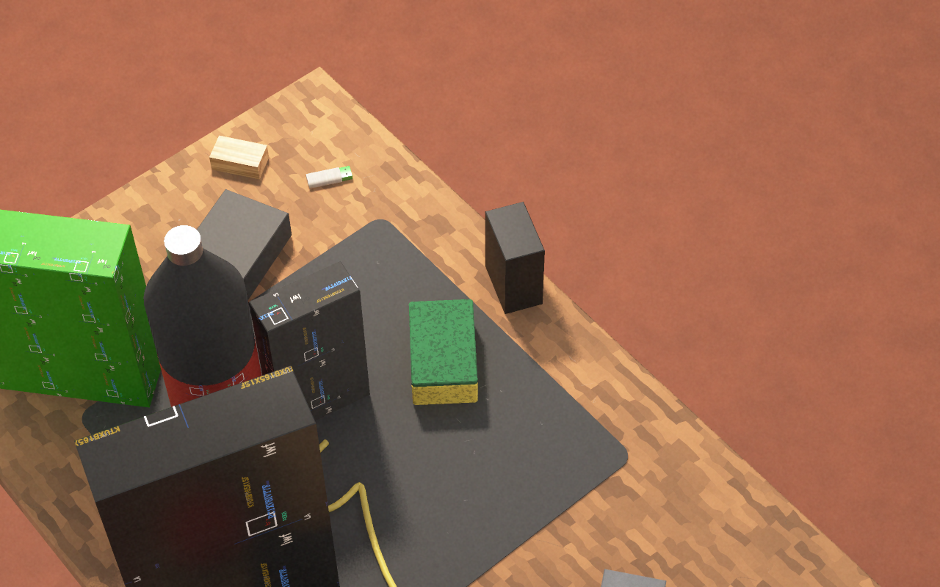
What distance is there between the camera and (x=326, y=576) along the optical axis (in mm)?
1635

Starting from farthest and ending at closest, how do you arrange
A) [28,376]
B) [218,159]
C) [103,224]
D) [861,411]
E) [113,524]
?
1. [861,411]
2. [218,159]
3. [28,376]
4. [103,224]
5. [113,524]

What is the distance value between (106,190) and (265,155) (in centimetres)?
88.8

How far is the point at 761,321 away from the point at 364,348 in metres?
1.04

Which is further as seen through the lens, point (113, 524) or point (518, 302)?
point (518, 302)

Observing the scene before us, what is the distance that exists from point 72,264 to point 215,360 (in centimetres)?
15.8

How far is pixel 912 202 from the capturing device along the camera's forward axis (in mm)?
2751

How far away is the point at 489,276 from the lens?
1.87 m

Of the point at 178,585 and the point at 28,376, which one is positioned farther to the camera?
the point at 28,376

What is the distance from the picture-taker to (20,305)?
166.6 cm

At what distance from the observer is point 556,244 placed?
106.68 inches

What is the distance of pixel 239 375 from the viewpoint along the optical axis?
162.5 centimetres

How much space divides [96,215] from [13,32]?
3.784 ft

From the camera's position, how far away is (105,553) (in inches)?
66.64

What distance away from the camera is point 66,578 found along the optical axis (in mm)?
2397

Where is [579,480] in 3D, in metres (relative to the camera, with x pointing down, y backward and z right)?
(0.178, -1.732, 0.104)

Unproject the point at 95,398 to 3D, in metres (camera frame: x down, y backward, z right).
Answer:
(0.102, -1.783, -0.367)
